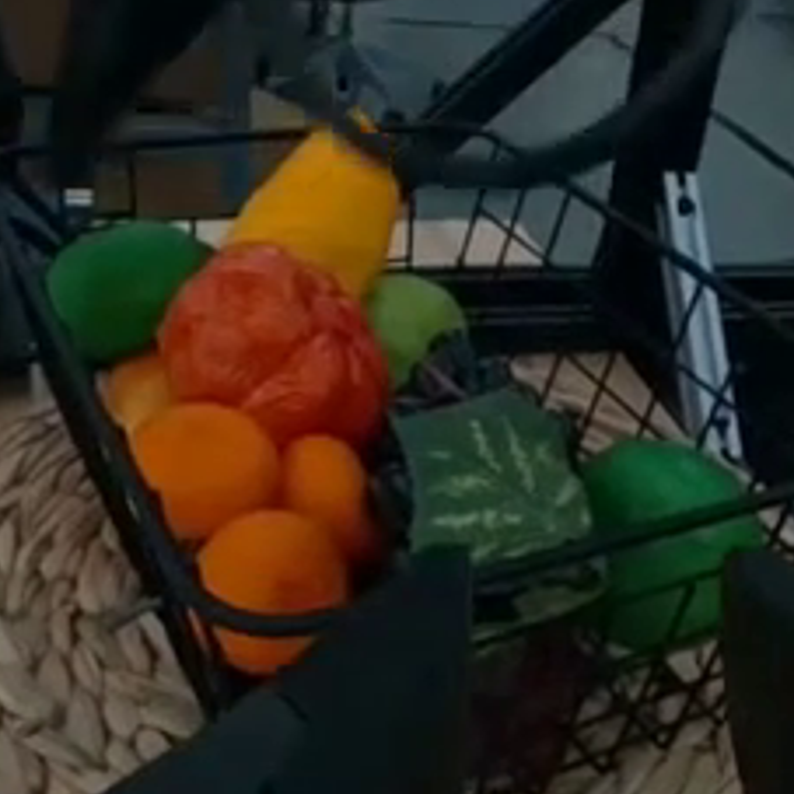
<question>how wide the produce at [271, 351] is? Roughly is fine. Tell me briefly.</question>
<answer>71 mm</answer>
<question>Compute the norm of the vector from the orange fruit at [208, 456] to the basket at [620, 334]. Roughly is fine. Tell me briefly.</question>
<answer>Around 359 mm.</answer>
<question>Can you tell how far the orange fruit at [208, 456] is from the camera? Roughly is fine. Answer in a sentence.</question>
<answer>The orange fruit at [208, 456] sits about 322 mm away.</answer>
